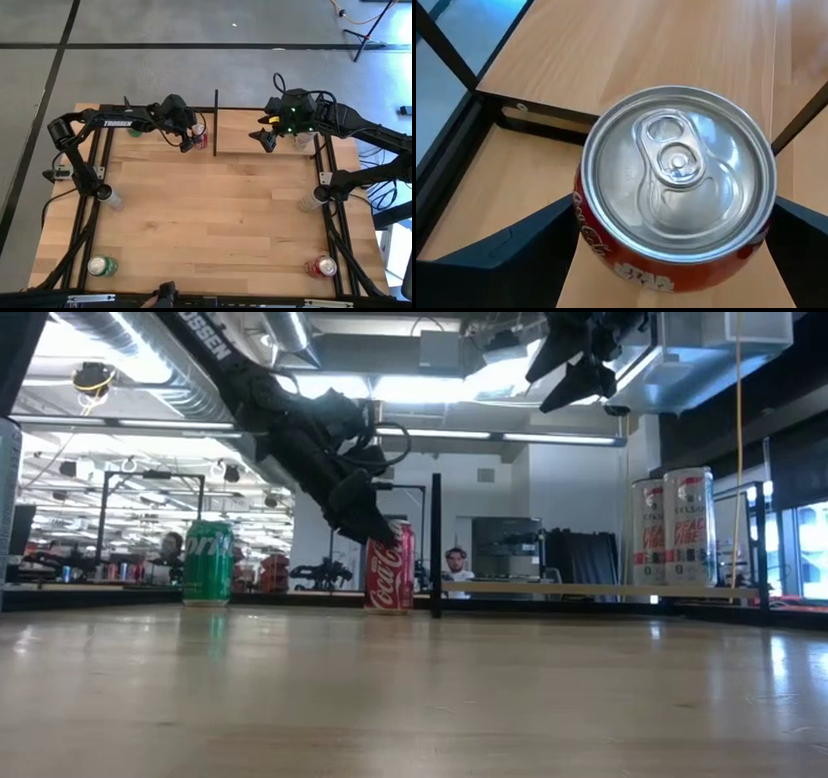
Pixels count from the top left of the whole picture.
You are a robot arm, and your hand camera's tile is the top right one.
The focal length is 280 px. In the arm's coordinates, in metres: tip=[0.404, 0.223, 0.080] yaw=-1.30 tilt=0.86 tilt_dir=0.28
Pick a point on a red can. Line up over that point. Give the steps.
Red can: pixel (676, 189)
Going straight down, the gripper lands at: (668, 204)
Offset right in the image ≈ 0.000 m
Offset up in the image ≈ -0.008 m (measured parallel to the ground, though from here the point appears above the landing spot)
Image right, in the arm's axes = (cos(yaw), sin(yaw)) = (cos(-1.30), sin(-1.30)) = (0.267, -0.964)
Image up, in the arm's axes = (-sin(yaw), cos(yaw)) = (0.964, 0.267)
Move = offset right · image right + offset up · image up = 0.000 · (0.267, -0.964) + (-0.008) · (0.964, 0.267) = (-0.008, -0.002) m
Goal = tip + move = (0.404, 0.223) + (-0.008, -0.002) = (0.396, 0.221) m
Distance to move = √((-0.008)² + (-0.002)²) = 0.008 m
Lined up to begin with (within 0.02 m)? 0.008 < 0.02, so yes
